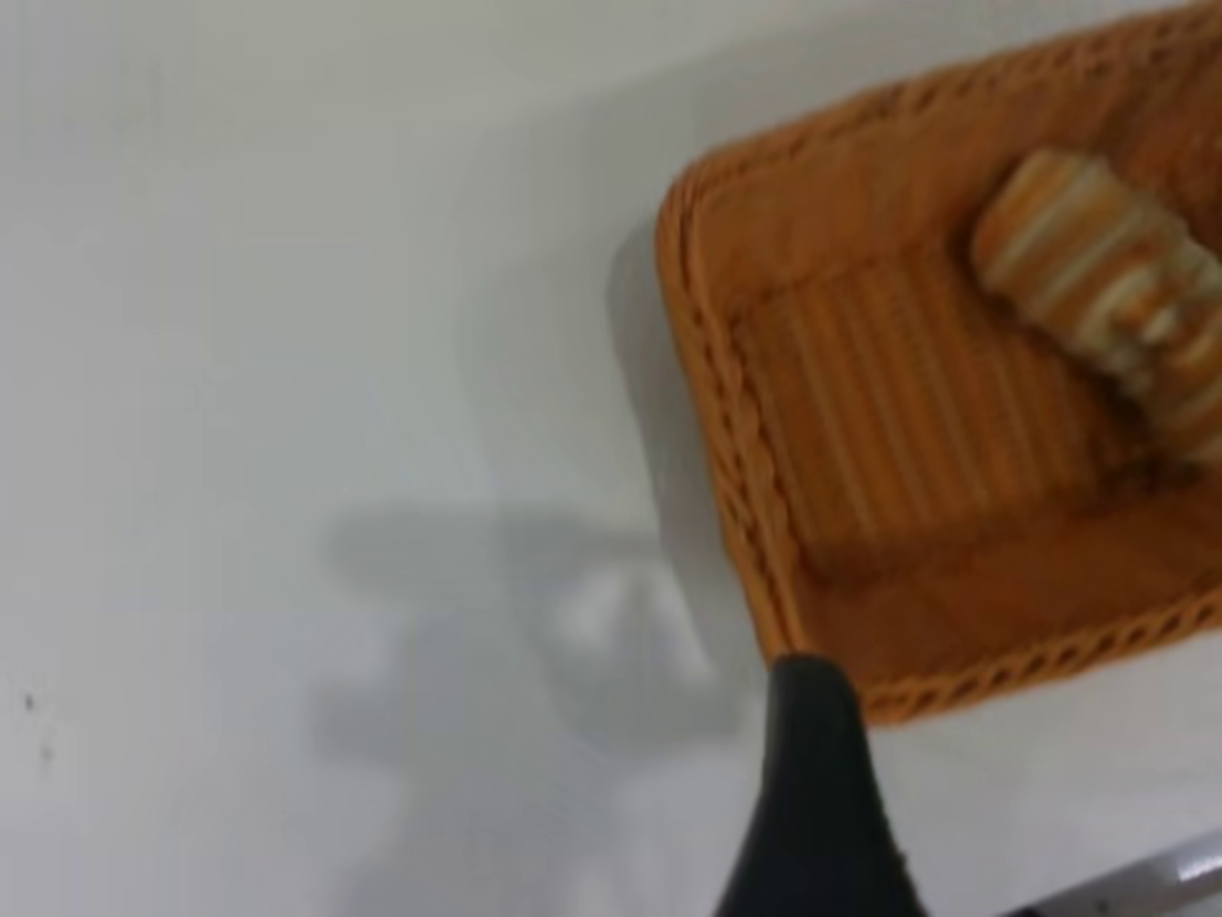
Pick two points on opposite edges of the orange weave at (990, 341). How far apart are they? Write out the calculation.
Real size ≈ 20.6 cm
Opposite edges: (925, 77), (1071, 671)
Size in the image = √((1071 - 925)² + (671 - 77)²) = 612 px
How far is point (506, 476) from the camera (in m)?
0.468
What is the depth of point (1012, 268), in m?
0.462
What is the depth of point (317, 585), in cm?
45.6
